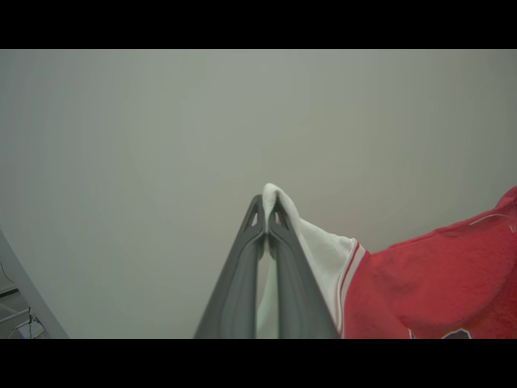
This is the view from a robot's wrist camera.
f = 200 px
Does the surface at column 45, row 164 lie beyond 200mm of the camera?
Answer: Yes.
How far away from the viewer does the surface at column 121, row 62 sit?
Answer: 320mm.
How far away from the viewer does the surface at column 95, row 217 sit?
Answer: 338mm.
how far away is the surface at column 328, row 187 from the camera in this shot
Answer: 376mm.
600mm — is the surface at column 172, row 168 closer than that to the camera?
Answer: Yes.
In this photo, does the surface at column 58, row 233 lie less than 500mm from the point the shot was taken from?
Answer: Yes.
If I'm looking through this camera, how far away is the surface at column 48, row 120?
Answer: 317mm.
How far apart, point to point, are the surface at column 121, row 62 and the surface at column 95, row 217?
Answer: 271mm.
